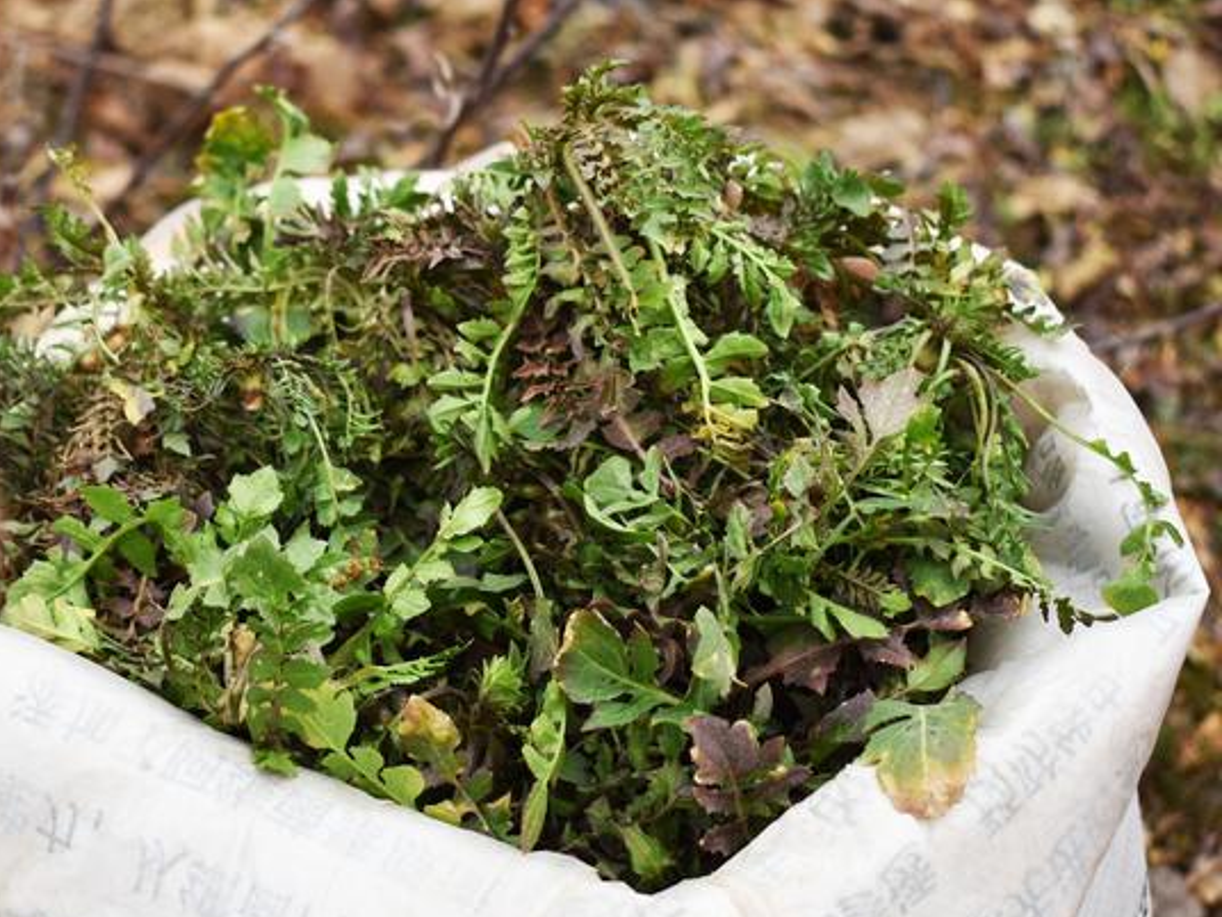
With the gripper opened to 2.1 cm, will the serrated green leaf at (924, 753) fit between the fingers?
no

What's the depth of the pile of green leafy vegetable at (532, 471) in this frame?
87.8 cm

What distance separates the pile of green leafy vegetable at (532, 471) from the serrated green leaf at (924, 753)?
17.9 cm

